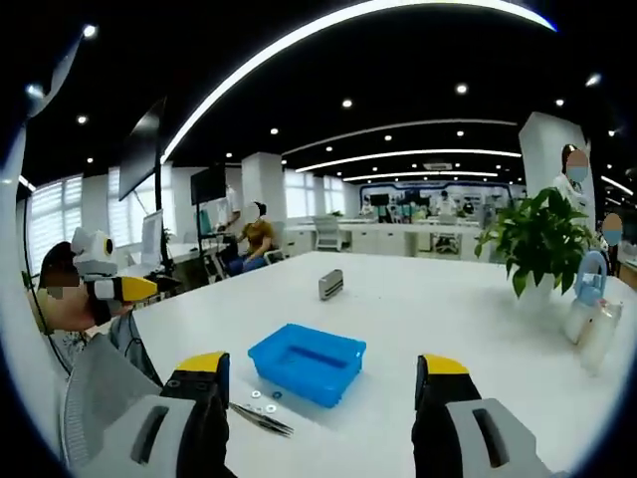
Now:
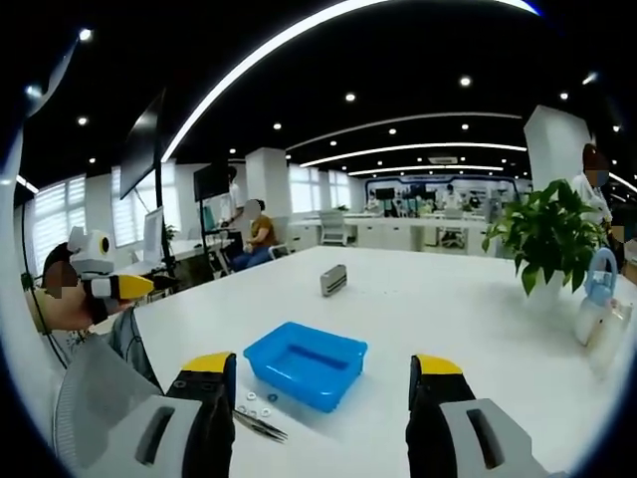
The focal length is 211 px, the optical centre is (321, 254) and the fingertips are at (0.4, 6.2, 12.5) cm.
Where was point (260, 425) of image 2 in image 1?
[266, 420]
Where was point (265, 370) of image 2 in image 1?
[268, 370]
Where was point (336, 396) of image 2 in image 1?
[338, 393]
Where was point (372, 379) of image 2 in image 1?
[371, 377]
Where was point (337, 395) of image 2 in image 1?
[339, 392]
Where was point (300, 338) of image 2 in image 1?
[301, 338]
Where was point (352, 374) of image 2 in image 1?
[352, 372]
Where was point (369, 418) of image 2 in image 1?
[370, 413]
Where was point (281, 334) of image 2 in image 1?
[282, 335]
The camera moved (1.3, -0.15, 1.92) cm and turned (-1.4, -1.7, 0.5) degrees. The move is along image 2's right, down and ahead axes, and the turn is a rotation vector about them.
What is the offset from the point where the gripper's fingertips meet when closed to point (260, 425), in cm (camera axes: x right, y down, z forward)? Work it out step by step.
In image 1: (266, 420)
Lens distortion: too large to triangulate
Depth by eye ≈ 20.4 cm
Right of the camera ≈ -8.1 cm
Down from the camera ≈ 22.8 cm
Offset = (right, down, depth) - fingertips = (-8.1, 22.8, 20.4) - (0.4, 6.2, 12.5) = (-8.5, 16.6, 7.9) cm
Between the fingers? no
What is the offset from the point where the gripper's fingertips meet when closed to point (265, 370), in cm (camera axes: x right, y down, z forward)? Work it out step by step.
In image 1: (268, 370)
Lens distortion: too large to triangulate
Depth by eye ≈ 27.4 cm
Right of the camera ≈ -8.4 cm
Down from the camera ≈ 17.6 cm
Offset = (right, down, depth) - fingertips = (-8.4, 17.6, 27.4) - (0.4, 6.2, 12.5) = (-8.8, 11.4, 14.9) cm
Between the fingers? no
